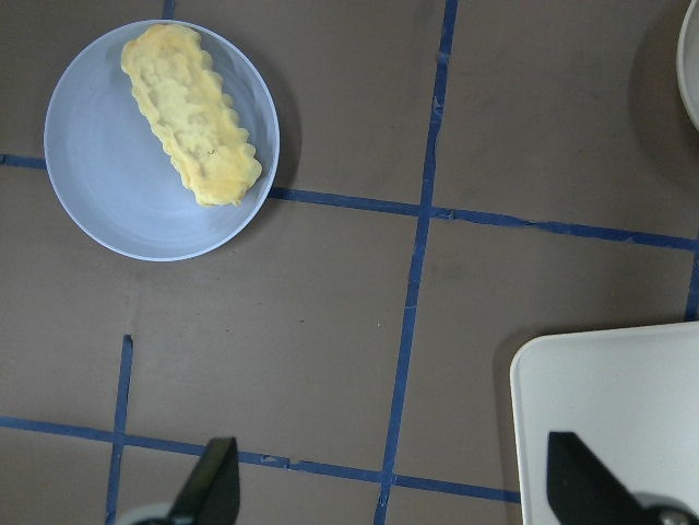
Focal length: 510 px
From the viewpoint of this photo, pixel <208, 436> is 454 mm away.
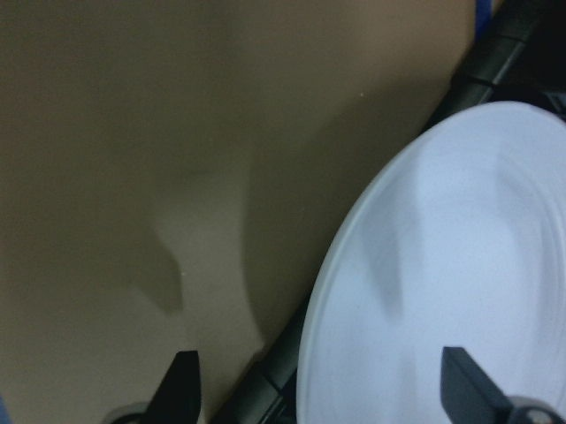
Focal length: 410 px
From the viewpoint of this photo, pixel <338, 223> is 226 mm away.
